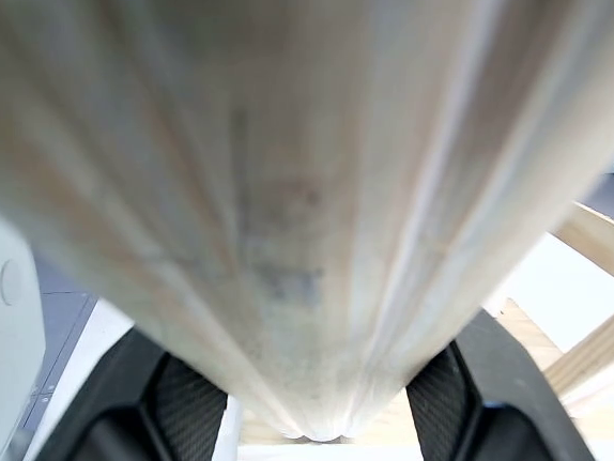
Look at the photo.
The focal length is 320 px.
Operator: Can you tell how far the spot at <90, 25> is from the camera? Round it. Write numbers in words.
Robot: five centimetres
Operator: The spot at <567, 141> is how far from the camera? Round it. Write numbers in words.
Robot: five centimetres
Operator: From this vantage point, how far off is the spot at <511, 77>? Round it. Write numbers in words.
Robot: four centimetres
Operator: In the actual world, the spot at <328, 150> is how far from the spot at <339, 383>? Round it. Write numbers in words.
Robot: five centimetres
